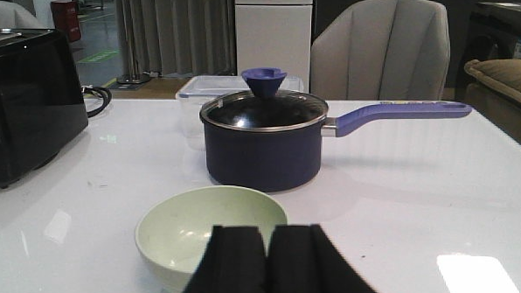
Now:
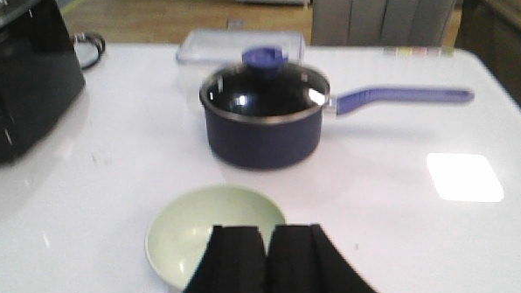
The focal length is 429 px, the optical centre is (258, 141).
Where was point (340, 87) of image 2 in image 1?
hidden
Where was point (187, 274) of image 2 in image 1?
[180, 279]
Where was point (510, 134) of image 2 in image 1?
[514, 161]
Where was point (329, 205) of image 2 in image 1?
[332, 219]
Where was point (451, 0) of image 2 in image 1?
[442, 73]
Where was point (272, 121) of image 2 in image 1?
[271, 129]
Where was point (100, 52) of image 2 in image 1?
[106, 102]
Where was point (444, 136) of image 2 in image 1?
[447, 163]
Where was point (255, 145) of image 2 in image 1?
[255, 160]
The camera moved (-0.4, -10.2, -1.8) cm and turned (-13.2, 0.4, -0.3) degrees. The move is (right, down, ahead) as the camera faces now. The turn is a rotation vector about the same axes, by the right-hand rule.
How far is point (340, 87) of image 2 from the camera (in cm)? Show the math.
Same point in image 1: hidden, so can't triangulate
Estimated depth ≈ 75.3 cm
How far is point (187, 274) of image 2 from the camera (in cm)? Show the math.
Same point in image 1: (180, 279)
Lens distortion: small
Corrected for the turn = (180, 279) rotated by (13.2, -0.4, 0.3) degrees = (180, 175)
Shift in y = 175 − 274 = -99 px
Pixels from centre = 175 − 141 = 34 px
Depth = (focal length × move down − pixels from centre × move ahead) / shift = (429 × (-10.2) − 34 × (-1.8)) / (-99) = (-4375.8 − (-61.2)) / (-99) = -4314.6 / (-99) = 43.6 cm
